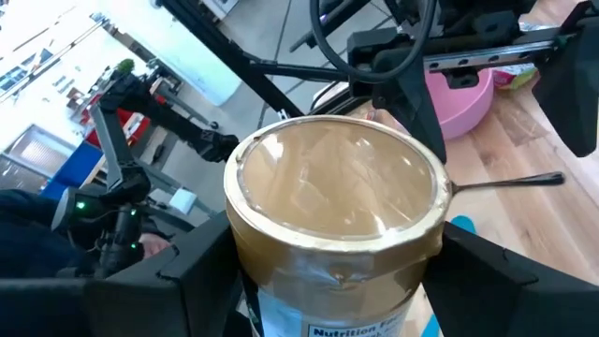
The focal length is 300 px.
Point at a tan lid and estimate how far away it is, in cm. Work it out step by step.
Position in the image: (338, 183)
Endpoints: (225, 183), (447, 183)
Size in pixels = 447 - 225 = 222 px
Actual size ≈ 5.8 cm
Distance = focal length * actual size / size in pixels = 300 * 5.8 / 222 = 7.8 cm
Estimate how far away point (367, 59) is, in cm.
21.0
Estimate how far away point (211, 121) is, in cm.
444.0
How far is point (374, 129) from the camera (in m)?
0.10
